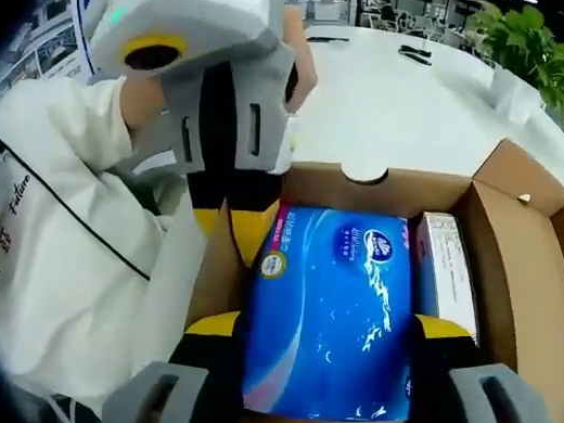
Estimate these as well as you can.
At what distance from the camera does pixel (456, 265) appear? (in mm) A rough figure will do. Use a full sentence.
Measured from the camera, pixel (456, 265) is 103 millimetres away.
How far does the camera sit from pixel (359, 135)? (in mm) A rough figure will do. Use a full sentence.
The estimated depth of pixel (359, 135) from the camera is 289 millimetres.
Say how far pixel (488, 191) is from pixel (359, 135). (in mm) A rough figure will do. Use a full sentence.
The straight-line distance between pixel (488, 191) and pixel (359, 135) is 207 millimetres.
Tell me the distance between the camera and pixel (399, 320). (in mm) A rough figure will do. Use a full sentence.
Pixel (399, 320) appears at a camera distance of 99 millimetres.
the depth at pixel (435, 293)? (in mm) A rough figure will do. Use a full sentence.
The image puts pixel (435, 293) at a depth of 99 millimetres.
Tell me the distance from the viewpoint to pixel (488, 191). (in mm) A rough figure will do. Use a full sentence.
Pixel (488, 191) is at a depth of 106 millimetres.
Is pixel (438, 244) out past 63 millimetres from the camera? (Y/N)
Y
